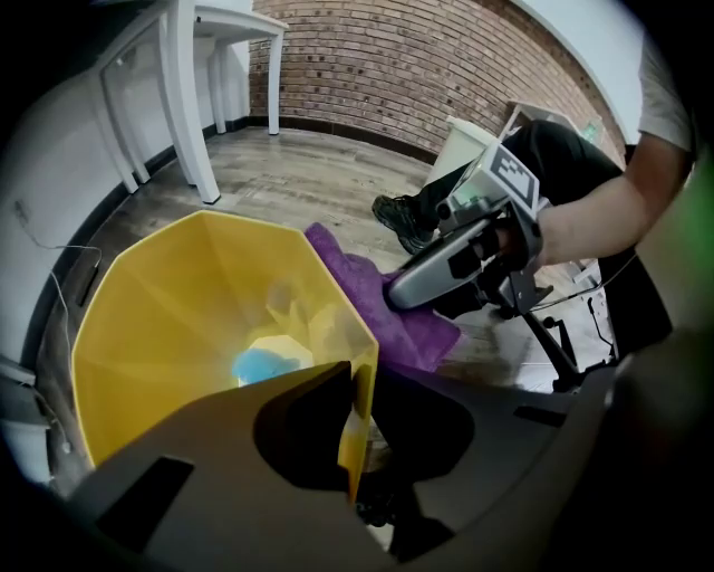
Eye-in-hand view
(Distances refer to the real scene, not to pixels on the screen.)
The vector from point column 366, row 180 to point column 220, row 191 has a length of 65.3 centimetres.
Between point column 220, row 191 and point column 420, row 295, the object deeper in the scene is point column 220, row 191.
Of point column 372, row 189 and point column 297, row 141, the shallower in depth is point column 372, row 189.
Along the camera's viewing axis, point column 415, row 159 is 111.2 centimetres out.
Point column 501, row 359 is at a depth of 42.5 centimetres.
